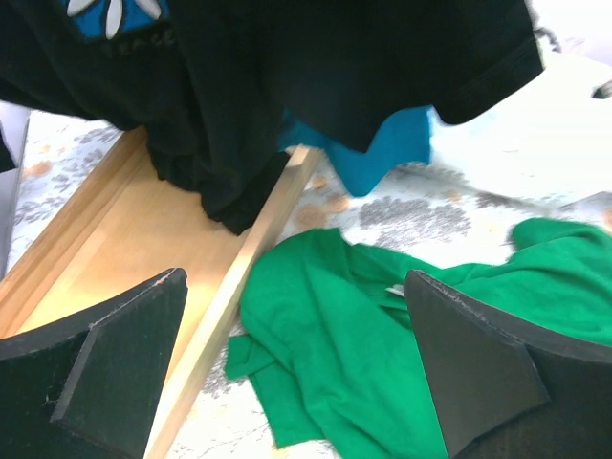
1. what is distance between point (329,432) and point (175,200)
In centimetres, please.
32.4 centimetres
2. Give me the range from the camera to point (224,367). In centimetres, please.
37.9 centimetres
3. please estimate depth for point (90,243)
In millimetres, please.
459 millimetres
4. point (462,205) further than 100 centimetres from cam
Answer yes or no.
no
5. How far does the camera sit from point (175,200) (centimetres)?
48.1 centimetres
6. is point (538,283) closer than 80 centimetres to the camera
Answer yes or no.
yes
